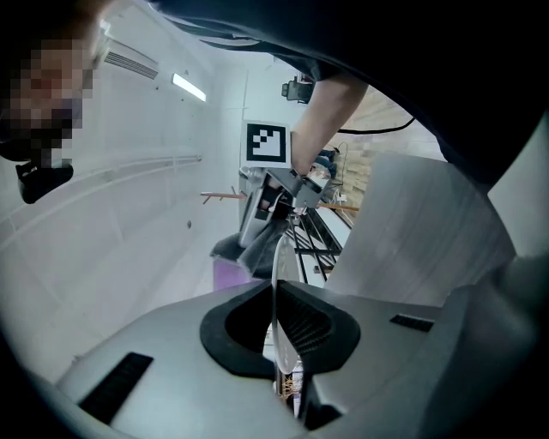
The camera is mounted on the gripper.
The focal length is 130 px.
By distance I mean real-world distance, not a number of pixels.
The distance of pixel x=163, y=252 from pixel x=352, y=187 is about 13.9ft.
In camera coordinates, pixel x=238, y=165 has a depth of 12.3ft.
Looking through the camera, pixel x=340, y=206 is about 3.6ft away.
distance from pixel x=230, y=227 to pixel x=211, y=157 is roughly 8.1ft
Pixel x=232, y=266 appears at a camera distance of 0.6ft.
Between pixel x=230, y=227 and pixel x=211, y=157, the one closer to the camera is pixel x=211, y=157.
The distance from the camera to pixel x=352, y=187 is 5.6ft.
